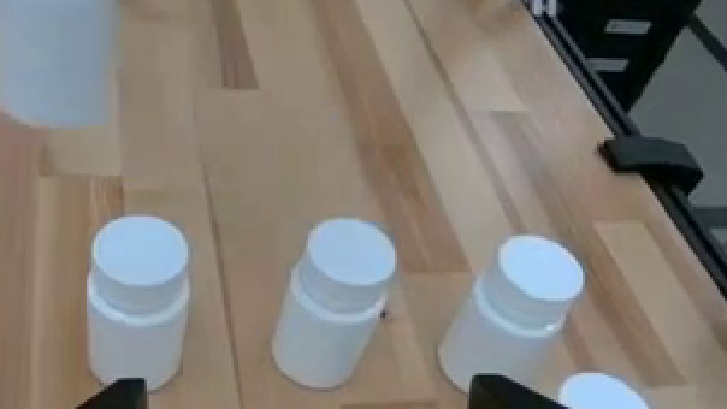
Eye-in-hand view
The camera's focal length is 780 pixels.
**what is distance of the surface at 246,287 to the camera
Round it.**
The surface at 246,287 sits about 37 centimetres away.

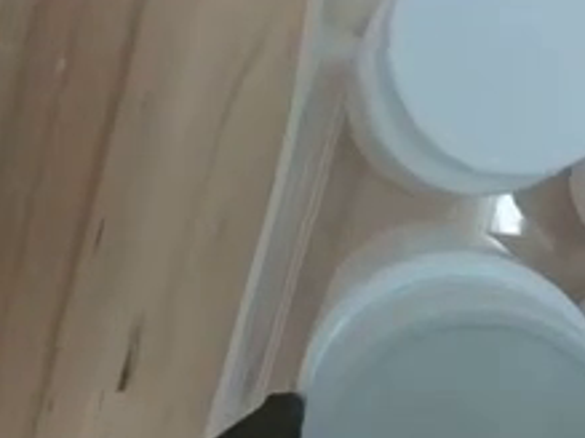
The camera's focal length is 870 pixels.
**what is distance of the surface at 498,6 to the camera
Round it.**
The surface at 498,6 sits about 12 centimetres away.

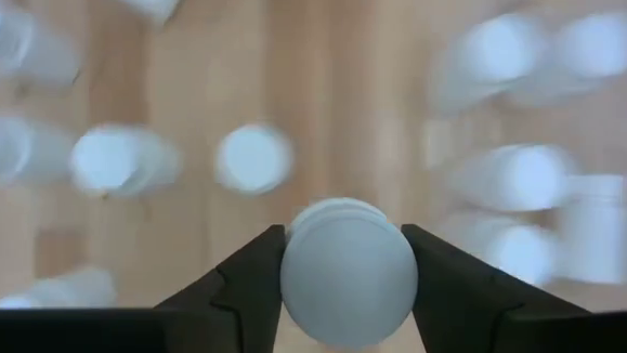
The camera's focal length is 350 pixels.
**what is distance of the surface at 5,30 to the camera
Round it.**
The surface at 5,30 sits about 20 centimetres away.

